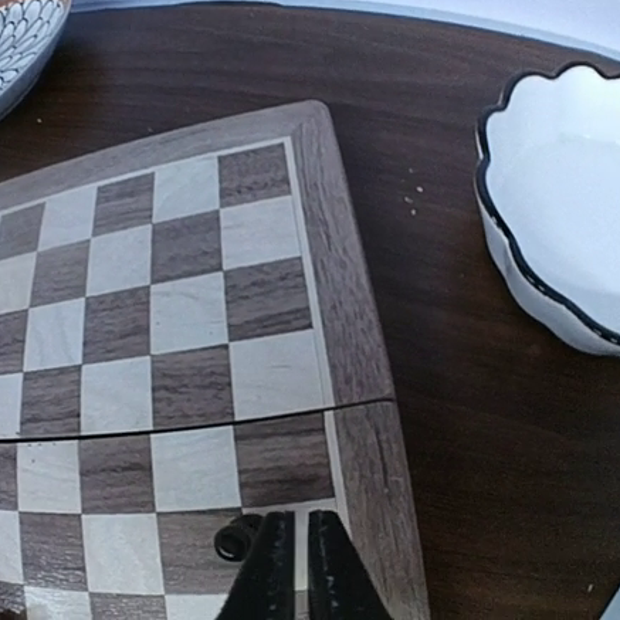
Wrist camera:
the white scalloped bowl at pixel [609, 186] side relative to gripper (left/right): right
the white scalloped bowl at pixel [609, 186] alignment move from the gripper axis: right by 15 cm and up by 5 cm
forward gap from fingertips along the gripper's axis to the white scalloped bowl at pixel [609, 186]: 13 cm
